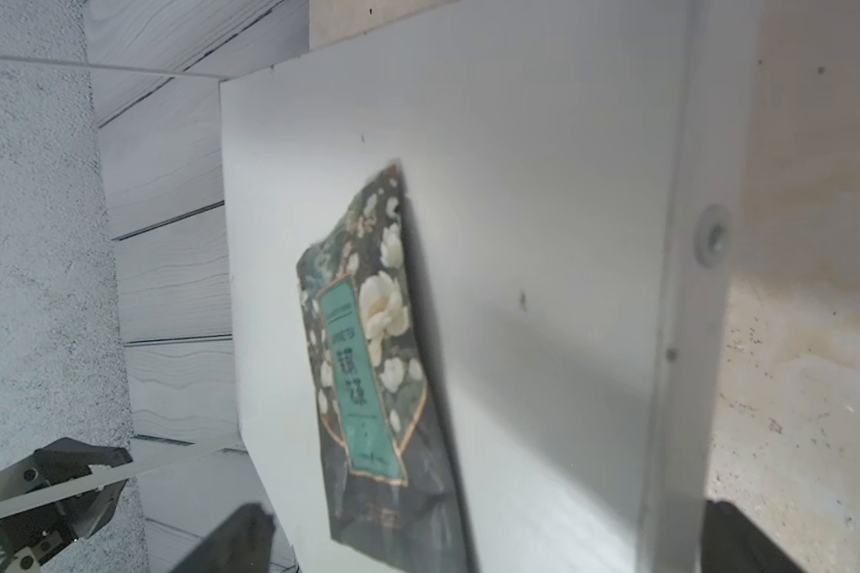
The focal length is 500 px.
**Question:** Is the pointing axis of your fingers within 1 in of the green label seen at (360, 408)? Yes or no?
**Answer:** no

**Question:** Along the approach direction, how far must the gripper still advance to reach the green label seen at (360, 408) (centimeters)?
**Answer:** Close to 4.4 cm.

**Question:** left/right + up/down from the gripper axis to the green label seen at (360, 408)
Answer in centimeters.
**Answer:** Go 3.7 cm to the left and 2.0 cm down.

